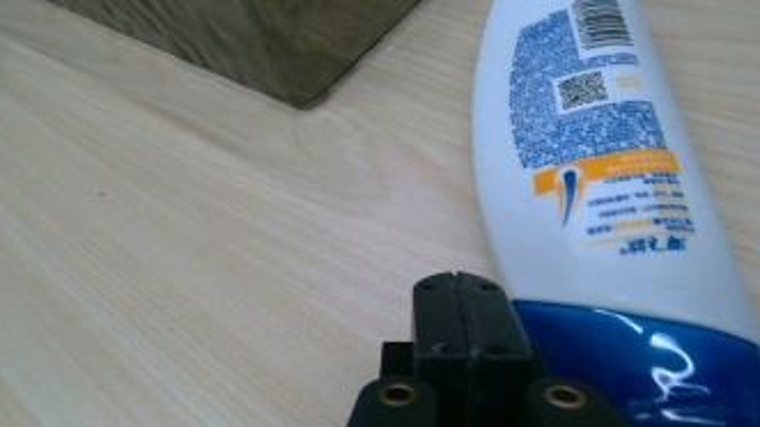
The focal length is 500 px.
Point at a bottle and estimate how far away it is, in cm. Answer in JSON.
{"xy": [611, 251], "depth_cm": 11.6}
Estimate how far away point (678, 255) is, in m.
0.112
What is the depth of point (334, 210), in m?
0.183
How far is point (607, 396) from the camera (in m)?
0.105
